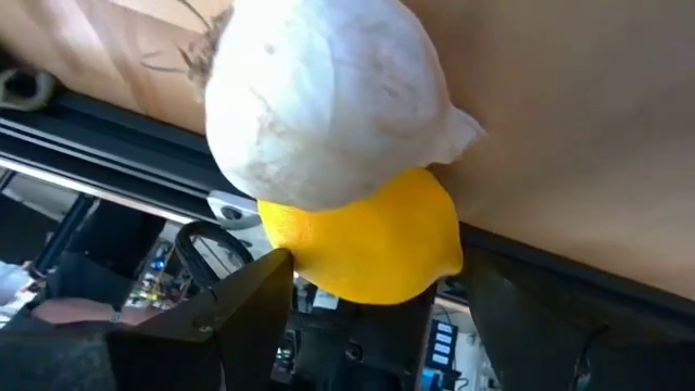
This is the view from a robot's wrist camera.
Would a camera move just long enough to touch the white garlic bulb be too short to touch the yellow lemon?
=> Yes.
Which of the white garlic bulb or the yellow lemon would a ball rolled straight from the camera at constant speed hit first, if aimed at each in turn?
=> The white garlic bulb.
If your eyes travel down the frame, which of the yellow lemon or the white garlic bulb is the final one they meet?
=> The yellow lemon.
